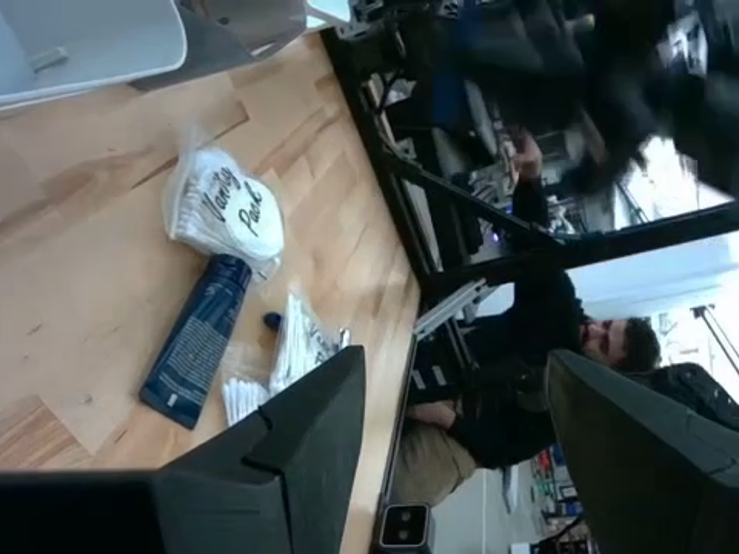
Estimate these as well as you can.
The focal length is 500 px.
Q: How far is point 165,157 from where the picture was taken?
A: 30.0 cm
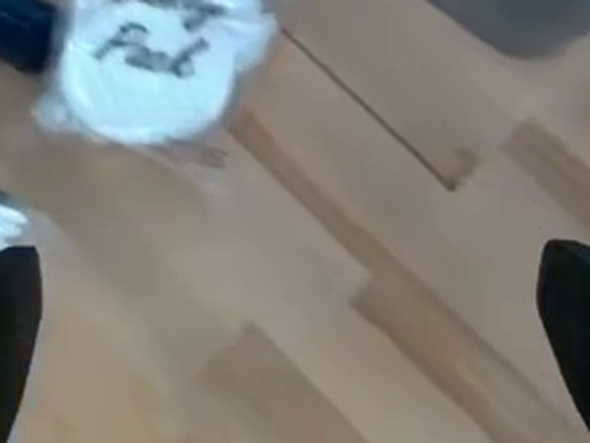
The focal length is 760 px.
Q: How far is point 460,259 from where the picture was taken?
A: 29.2 cm
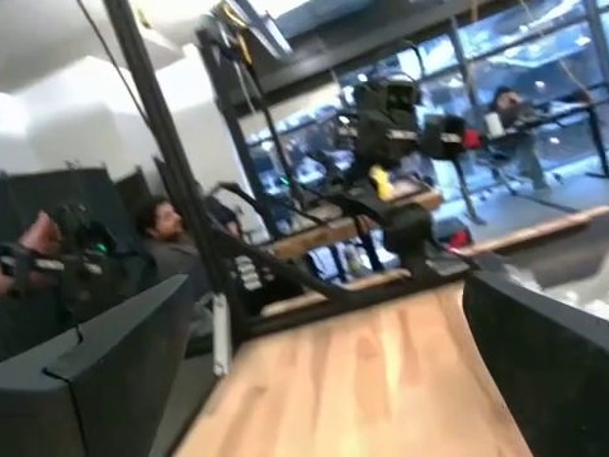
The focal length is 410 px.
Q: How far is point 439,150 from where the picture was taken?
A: 56.2 cm
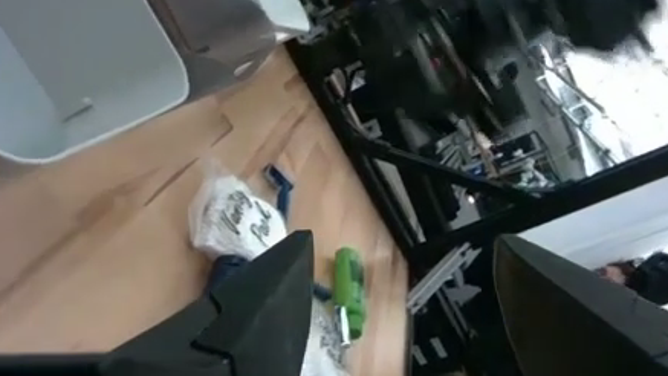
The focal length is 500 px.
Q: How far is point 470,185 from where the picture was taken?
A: 75.9 cm
